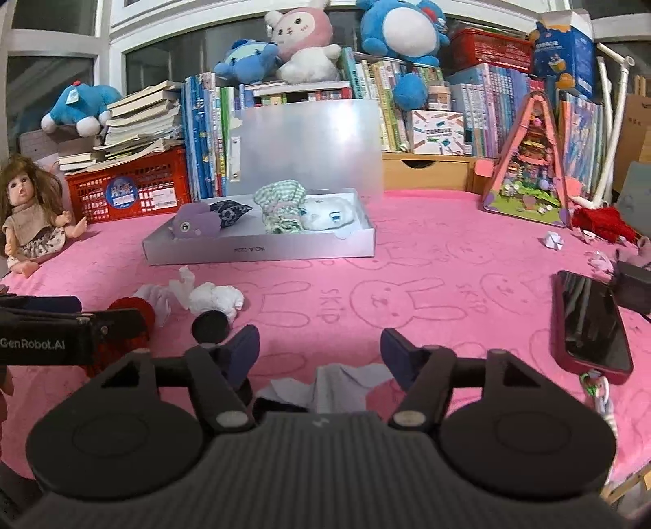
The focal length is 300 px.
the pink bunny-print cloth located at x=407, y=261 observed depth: 344 millimetres.
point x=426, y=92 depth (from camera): 542 millimetres.
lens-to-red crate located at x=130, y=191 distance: 594 millimetres.
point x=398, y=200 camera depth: 583 millimetres.
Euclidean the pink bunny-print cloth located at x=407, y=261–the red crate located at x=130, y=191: 624 millimetres.
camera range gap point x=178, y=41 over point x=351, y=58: 158 millimetres.
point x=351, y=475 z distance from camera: 41 millimetres.
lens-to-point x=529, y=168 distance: 443 millimetres.
